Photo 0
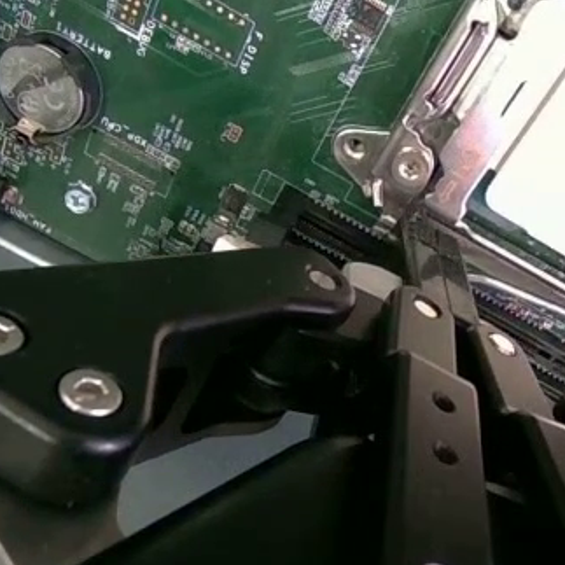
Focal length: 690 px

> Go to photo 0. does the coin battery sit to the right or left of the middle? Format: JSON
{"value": "left"}
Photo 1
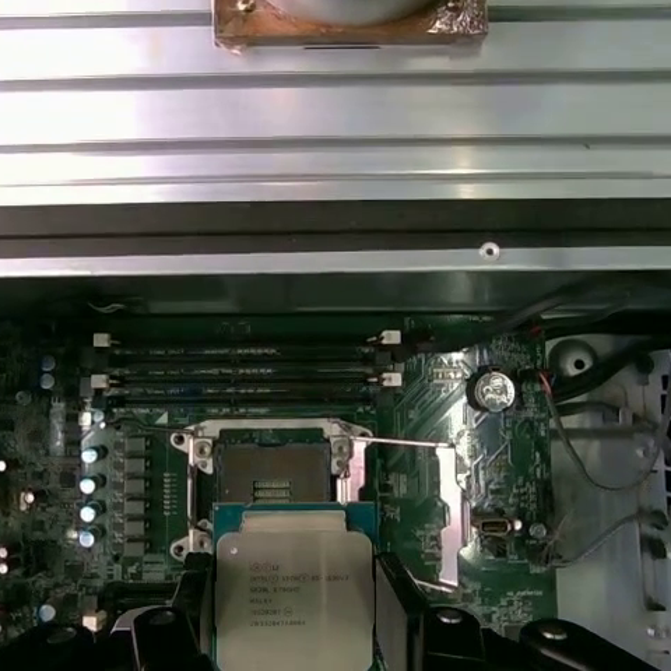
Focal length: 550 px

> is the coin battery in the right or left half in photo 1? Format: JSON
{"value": "right"}
